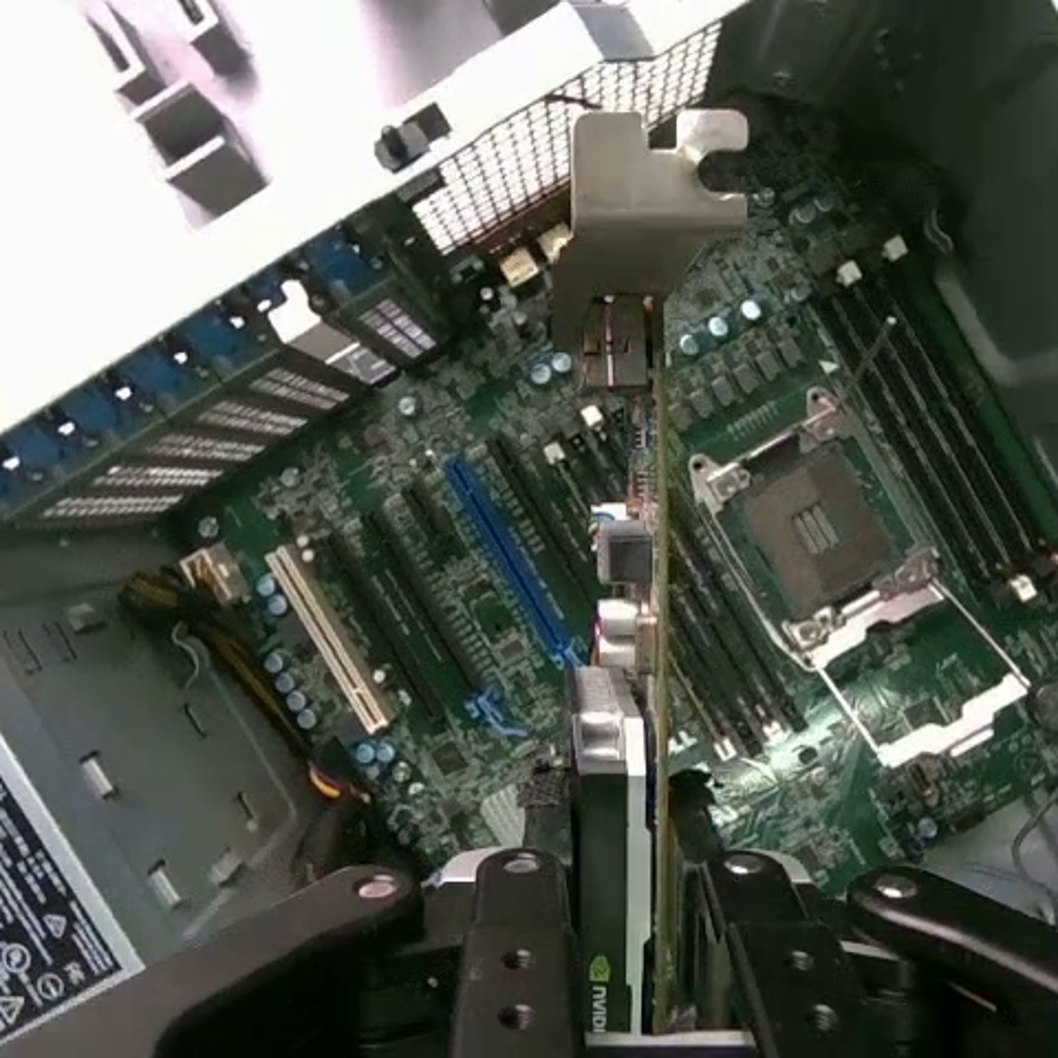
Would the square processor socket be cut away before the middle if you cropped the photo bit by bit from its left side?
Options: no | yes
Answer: no
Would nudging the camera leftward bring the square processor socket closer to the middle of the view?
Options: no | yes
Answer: no
